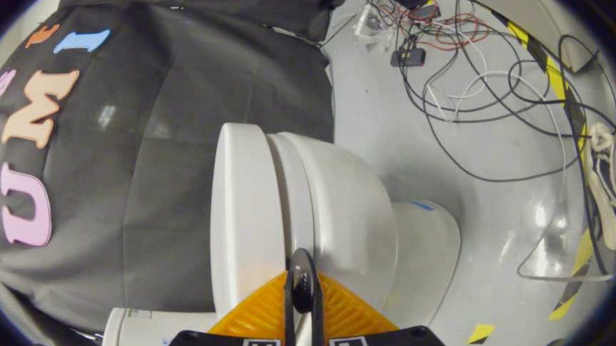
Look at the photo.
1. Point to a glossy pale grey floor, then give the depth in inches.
(383,133), 25 inches
